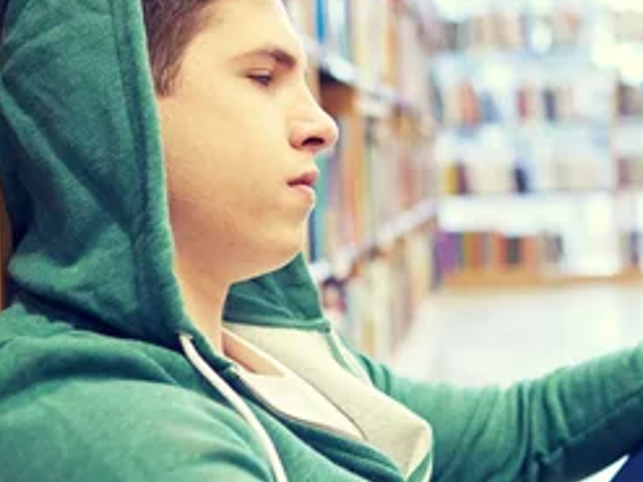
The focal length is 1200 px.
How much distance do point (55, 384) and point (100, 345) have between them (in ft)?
0.11

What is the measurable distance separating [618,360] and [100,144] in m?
0.57

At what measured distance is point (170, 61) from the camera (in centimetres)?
90

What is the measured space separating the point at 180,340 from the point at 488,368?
10.1ft

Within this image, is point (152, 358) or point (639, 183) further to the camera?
point (639, 183)

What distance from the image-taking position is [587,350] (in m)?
4.12

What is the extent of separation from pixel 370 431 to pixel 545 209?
5969 mm

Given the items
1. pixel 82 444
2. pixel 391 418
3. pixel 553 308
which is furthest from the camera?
pixel 553 308

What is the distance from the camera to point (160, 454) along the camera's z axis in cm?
67

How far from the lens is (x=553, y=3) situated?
6.76 metres

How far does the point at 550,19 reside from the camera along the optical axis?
21.8ft

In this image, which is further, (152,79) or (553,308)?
(553,308)

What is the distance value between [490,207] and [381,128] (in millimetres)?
3395

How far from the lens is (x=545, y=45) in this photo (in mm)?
6713

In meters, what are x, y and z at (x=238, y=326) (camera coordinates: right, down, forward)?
(-0.07, 0.08, 1.11)

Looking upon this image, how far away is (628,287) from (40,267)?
5764 mm

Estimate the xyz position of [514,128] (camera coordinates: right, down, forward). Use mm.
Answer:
(1116, -648, 6854)

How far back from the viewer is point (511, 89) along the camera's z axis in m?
6.79

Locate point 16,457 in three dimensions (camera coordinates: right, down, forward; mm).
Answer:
(-169, 120, 695)

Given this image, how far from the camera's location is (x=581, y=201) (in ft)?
22.4

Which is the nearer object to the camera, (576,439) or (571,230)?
(576,439)

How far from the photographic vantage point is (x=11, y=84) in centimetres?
89

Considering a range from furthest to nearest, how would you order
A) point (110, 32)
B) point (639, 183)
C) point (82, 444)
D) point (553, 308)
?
point (639, 183) → point (553, 308) → point (110, 32) → point (82, 444)
